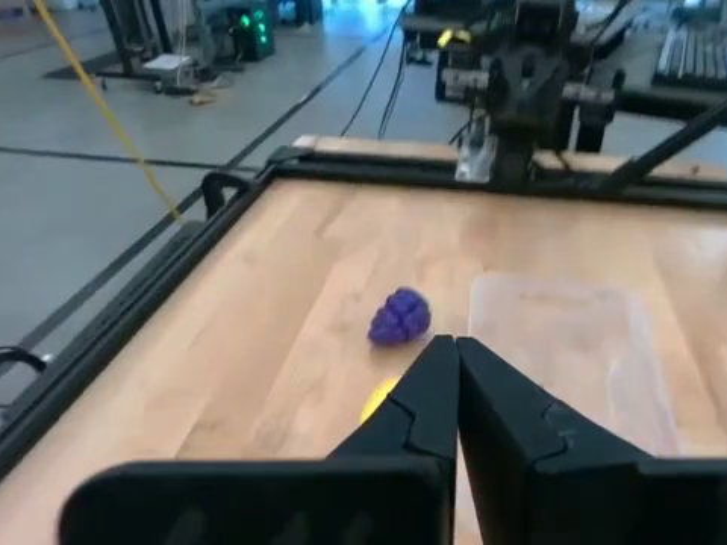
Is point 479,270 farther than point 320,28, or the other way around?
point 320,28

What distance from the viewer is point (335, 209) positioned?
0.692 meters

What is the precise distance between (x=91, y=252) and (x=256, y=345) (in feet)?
6.958

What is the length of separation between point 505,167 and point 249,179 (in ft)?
1.214

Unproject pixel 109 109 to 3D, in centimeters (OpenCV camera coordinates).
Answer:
(-189.9, -122.8, 390.3)

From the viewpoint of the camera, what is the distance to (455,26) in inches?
41.30

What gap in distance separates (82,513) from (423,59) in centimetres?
129.1

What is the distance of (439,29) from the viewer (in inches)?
41.96

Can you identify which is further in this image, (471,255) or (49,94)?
(49,94)

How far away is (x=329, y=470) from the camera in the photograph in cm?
3.5

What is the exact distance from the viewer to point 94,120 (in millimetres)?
3717

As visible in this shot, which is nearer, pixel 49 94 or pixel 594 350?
pixel 594 350

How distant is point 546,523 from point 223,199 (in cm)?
72.1

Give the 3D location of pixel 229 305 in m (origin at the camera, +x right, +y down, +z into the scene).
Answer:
(-0.140, 0.035, 0.535)

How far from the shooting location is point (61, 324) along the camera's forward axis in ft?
6.206

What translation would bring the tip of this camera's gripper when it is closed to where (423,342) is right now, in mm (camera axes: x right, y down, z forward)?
(37, 48, 360)

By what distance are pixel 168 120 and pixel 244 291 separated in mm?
3522

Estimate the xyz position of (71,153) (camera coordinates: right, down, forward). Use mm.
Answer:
(-1782, -732, 3207)

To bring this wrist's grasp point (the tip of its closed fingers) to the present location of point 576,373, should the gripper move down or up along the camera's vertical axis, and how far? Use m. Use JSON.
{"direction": "down", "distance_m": 0.071}

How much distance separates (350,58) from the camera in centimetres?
491.5

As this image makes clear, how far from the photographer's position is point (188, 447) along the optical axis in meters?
0.392

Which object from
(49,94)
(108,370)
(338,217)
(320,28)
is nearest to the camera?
(108,370)

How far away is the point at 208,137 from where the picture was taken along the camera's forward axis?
133.26 inches

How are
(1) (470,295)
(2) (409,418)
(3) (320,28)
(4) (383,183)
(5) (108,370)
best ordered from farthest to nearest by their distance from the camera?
(3) (320,28) → (4) (383,183) → (1) (470,295) → (5) (108,370) → (2) (409,418)

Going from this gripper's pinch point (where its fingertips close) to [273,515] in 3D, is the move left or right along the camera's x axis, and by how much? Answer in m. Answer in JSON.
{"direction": "left", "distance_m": 0.028}

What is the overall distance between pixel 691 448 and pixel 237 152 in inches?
122.59

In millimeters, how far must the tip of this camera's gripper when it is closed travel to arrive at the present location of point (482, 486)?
31
